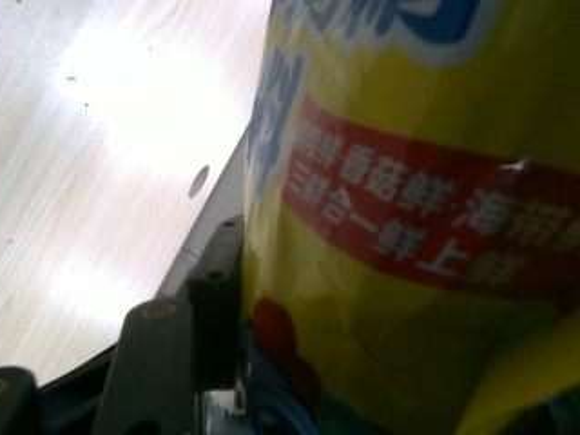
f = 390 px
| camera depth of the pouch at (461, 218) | 2 inches |
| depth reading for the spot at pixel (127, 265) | 17 inches |
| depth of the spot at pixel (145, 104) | 12 inches |
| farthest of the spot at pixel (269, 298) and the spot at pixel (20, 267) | the spot at pixel (20, 267) |
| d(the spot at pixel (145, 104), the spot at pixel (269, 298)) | 11 inches |
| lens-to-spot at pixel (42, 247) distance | 11 inches |
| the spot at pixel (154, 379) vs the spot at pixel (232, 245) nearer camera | the spot at pixel (154, 379) |
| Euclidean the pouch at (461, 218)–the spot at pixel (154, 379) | 2 inches |
